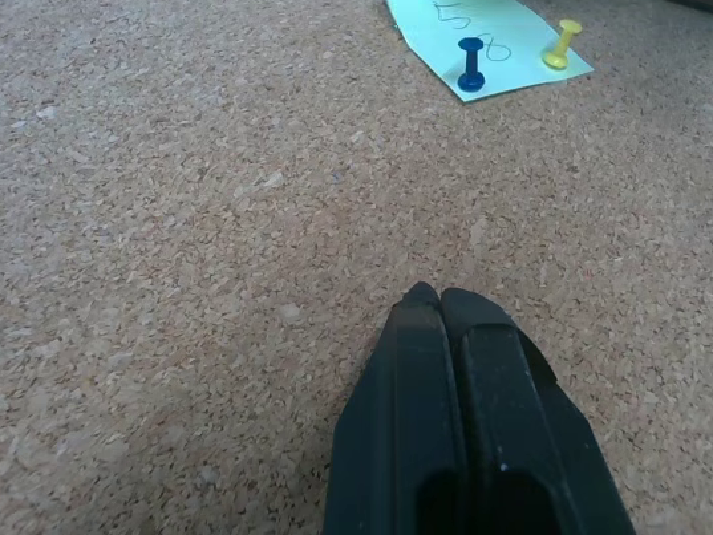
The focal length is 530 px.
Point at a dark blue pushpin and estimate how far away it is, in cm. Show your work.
Pixel: (472, 80)
Opposite edges: (470, 37), (470, 90)
Size in pixels = 90 - 37 = 53 px
True size ≈ 1.4 cm
Depth = focal length · true size / size in pixels = 530 · 1.4 / 53 = 14.0 cm
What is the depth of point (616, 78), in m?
0.16
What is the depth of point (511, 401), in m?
0.07
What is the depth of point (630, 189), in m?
0.13
